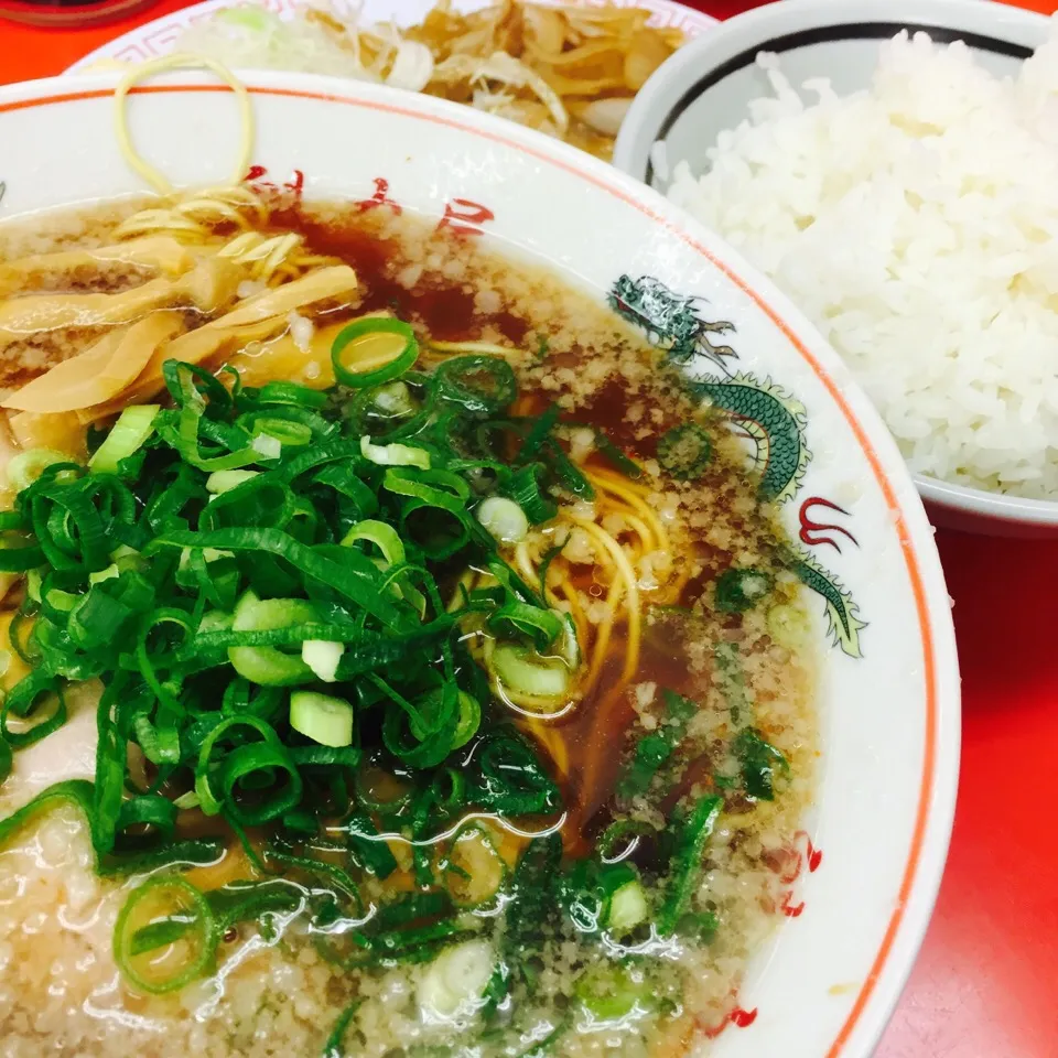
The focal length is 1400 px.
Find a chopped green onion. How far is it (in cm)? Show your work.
Pixel: (688, 860)
Edge pixels: (662, 936), (710, 795)
Size in pixels = sqrt((710 - 662)**2 + (936 - 795)**2) = 149 px
Actual size ~ 2.0 cm
Distance = focal length * actual size / size in pixels = 1400 * 2.0 / 149 = 18.8 cm
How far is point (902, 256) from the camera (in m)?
0.230
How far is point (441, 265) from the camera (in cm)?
23.6
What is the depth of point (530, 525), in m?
0.214
